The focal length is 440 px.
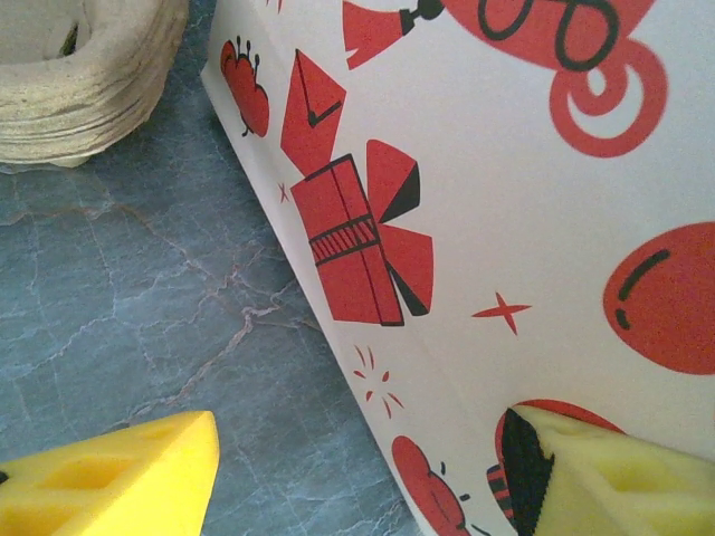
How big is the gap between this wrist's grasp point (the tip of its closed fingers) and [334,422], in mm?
78

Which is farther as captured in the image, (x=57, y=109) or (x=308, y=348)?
(x=308, y=348)

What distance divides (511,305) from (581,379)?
0.02m

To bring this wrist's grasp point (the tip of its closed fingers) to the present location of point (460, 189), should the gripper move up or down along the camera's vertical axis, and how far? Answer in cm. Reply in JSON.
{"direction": "up", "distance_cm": 5.1}

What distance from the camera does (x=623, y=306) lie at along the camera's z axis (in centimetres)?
6.9

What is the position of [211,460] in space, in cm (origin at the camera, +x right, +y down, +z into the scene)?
(-3.0, 4.1, 9.2)

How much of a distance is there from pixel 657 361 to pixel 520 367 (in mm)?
25

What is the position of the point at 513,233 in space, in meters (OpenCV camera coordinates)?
(0.030, -0.006, 0.081)

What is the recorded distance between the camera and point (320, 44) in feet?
0.35

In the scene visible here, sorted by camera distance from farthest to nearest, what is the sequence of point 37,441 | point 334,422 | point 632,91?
point 334,422 → point 37,441 → point 632,91

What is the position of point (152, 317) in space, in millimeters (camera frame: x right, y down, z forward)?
(-71, 17, 156)

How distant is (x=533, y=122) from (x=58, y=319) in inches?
6.04

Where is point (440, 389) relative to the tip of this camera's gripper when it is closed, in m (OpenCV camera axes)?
(0.021, -0.004, 0.018)

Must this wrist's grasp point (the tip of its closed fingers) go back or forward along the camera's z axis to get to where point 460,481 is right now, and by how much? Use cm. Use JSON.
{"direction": "forward", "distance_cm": 2.6}

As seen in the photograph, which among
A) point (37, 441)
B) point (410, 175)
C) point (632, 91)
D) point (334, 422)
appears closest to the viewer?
point (632, 91)

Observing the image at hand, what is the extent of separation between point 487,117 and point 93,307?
0.461 feet

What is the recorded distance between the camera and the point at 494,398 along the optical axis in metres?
0.10

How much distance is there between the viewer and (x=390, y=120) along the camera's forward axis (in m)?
0.10

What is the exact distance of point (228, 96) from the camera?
162mm

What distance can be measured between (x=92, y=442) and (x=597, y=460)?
0.08 metres

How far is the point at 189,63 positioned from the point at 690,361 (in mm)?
207

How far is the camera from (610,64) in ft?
0.20

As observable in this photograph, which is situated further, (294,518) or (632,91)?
(294,518)

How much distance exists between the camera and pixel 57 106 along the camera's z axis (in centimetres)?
10.6

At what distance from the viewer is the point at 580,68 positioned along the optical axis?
65mm

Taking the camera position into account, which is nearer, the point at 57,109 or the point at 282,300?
the point at 57,109

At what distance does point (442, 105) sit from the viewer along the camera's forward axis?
85 mm
